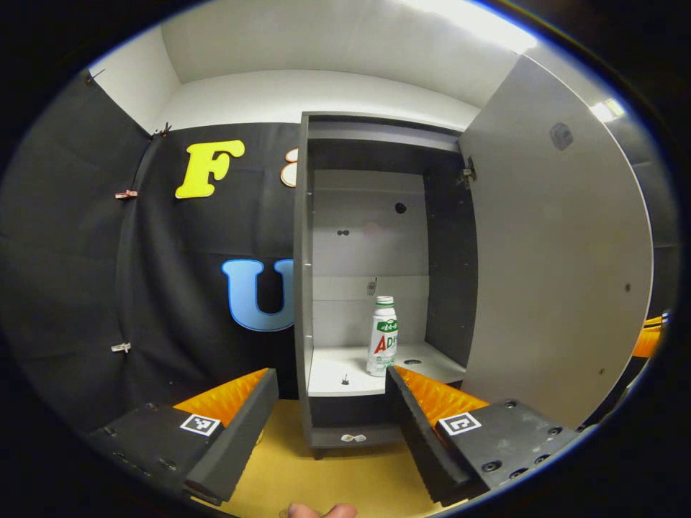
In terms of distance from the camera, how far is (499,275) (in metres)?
0.340

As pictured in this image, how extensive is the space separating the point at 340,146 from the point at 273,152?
0.501m

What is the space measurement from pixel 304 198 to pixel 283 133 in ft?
2.324

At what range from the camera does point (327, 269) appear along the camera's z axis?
2.116ft

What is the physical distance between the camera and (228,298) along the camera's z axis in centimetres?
72.5

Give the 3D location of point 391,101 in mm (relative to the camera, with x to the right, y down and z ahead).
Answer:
(261, -946, 932)

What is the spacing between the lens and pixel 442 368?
44.6 centimetres

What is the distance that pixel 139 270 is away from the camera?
24.11 inches

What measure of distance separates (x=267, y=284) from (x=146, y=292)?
1.643 ft

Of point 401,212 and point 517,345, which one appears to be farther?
point 401,212

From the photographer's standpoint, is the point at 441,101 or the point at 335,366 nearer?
the point at 335,366

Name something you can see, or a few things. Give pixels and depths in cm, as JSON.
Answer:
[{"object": "white bottle", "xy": [382, 337], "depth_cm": 43.5}, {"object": "grey cabinet", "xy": [301, 273], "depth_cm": 34.6}]

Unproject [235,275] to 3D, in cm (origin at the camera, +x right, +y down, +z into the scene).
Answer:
(-38.1, 6.4, 73.6)

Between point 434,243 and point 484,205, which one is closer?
point 484,205

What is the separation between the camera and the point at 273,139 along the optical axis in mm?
810

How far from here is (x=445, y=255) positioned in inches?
22.42

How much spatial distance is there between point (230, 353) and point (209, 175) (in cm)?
78.8

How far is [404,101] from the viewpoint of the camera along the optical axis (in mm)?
946
